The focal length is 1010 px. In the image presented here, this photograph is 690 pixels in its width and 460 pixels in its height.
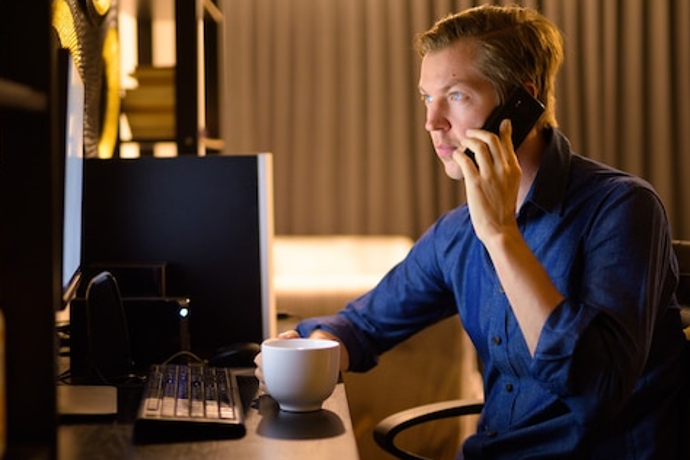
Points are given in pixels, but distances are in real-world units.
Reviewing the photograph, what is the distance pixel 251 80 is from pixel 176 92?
61.1 inches

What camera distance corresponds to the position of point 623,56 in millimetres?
4404

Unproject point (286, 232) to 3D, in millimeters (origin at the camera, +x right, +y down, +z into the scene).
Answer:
(-256, 10, 4384)

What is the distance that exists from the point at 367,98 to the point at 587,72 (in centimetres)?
96

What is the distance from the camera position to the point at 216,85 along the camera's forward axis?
11.9 feet

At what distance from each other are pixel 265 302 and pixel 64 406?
2.13 feet

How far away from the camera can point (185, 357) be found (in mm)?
1689

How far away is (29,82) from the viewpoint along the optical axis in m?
0.97

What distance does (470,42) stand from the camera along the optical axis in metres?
1.69

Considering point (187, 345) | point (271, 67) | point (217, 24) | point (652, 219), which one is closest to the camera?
point (652, 219)

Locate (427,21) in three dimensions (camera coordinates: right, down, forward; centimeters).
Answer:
(35, -90, 435)

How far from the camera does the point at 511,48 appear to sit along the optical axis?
5.51 feet

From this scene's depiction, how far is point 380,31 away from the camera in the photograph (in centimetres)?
435

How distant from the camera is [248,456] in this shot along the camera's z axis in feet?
3.66

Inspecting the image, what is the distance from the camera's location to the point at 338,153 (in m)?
4.40

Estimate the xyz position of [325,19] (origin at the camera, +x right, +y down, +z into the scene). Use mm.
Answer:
(-84, -902, 4338)

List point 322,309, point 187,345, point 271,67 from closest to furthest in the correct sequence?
point 187,345 → point 322,309 → point 271,67

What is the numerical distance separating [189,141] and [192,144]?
0.01 meters

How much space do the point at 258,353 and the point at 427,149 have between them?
2793 mm

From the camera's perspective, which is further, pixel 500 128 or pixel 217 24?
pixel 217 24

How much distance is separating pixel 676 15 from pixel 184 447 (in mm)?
3809

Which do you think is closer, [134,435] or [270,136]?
[134,435]
